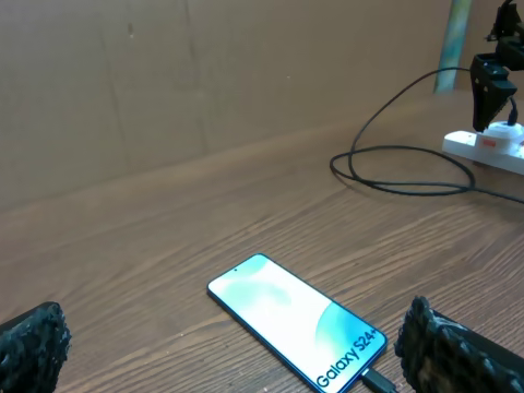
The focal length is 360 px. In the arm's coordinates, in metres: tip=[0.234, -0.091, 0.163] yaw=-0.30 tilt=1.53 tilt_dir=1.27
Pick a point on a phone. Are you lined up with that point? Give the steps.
Phone: at (328, 344)
Spot straight below the gripper: below the image
Error right in the image ≈ 0.060 m
Error up in the image ≈ 0.123 m
Image right, in the arm's axes = (cos(yaw), sin(yaw)) = (cos(-0.30), sin(-0.30)) = (0.955, -0.296)
Image up, in the arm's axes = (-sin(yaw), cos(yaw)) = (0.296, 0.955)
Move = error right × image right + error up × image up = 0.060 × (0.955, -0.296) + 0.123 × (0.296, 0.955) = (0.094, 0.100) m
Goal = tip + move = (0.234, -0.091) + (0.094, 0.100) = (0.328, 0.009) m
Distance to move = √(0.094² + 0.100²) = 0.137 m
Lined up (within 0.02 m)? 0.137 ≥ 0.02, so no
